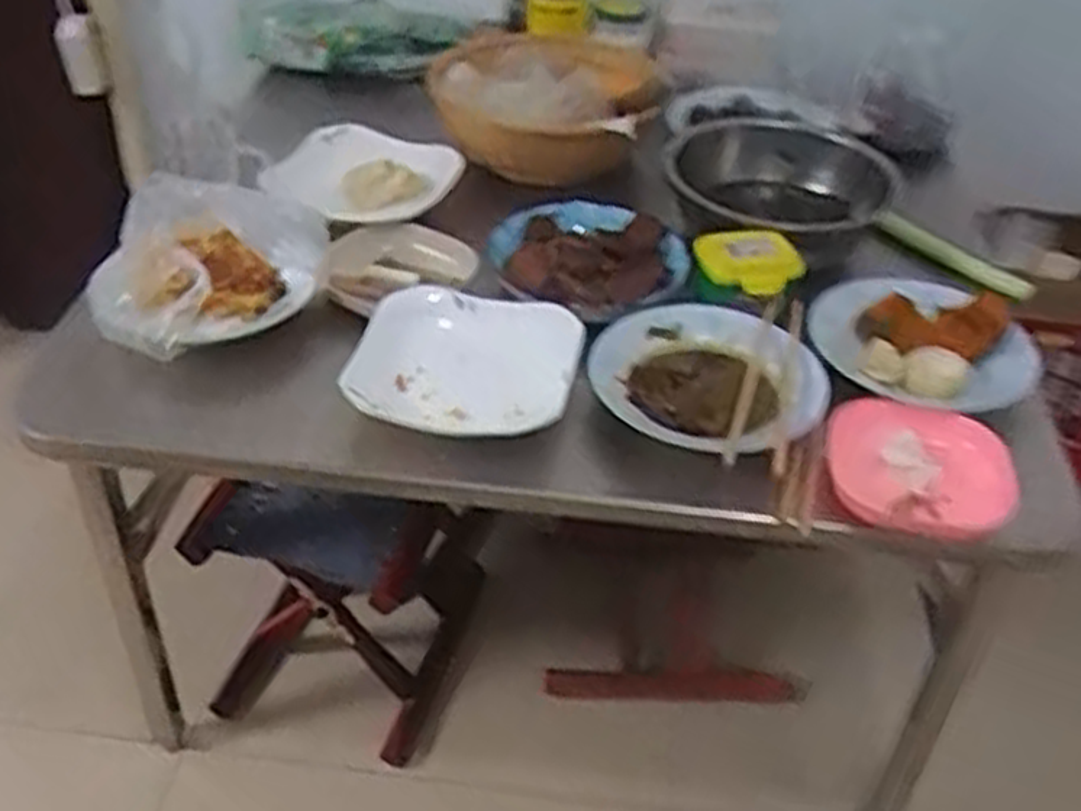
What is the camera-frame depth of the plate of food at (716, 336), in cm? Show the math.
Opposite edges: (590, 350), (826, 409)
True span across the line of sight ≈ 21.7 cm
Apparent span = √((826 - 590)² + (409 - 350)²) = 243 px
Focal length ≈ 1100 px
Distance = focal length · true span / apparent span = 1100 · 21.7 / 243 = 98.2 cm
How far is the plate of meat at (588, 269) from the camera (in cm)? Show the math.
Opposite edges: (490, 233), (682, 286)
True span across the line of sight ≈ 20.5 cm
Apparent span = √((682 - 490)² + (286 - 233)²) = 199 px
Distance = focal length · true span / apparent span = 1100 · 20.5 / 199 = 113.3 cm
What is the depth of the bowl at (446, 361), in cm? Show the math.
Opposite edges: (355, 348), (574, 381)
True span across the line of sight ≈ 20.2 cm
Apparent span = √((574 - 355)² + (381 - 348)²) = 221 px
Distance = focal length · true span / apparent span = 1100 · 20.2 / 221 = 100.5 cm
